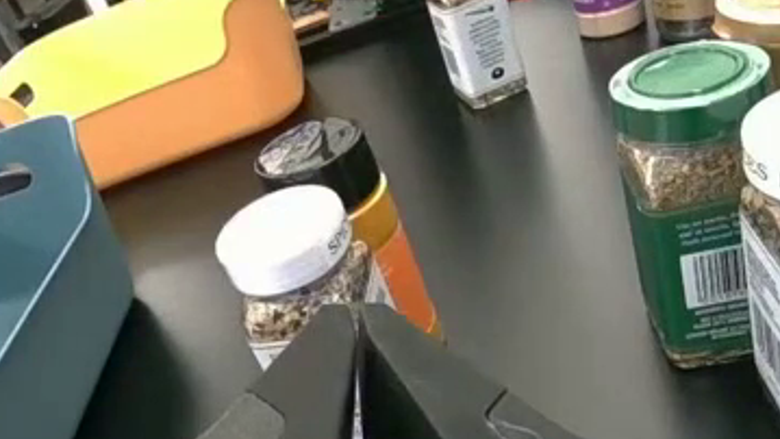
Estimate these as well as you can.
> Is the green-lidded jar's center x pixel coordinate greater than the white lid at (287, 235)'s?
yes
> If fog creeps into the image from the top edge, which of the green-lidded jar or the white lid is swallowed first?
the green-lidded jar
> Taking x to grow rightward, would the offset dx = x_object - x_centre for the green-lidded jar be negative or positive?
positive
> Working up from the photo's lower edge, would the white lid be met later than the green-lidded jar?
no
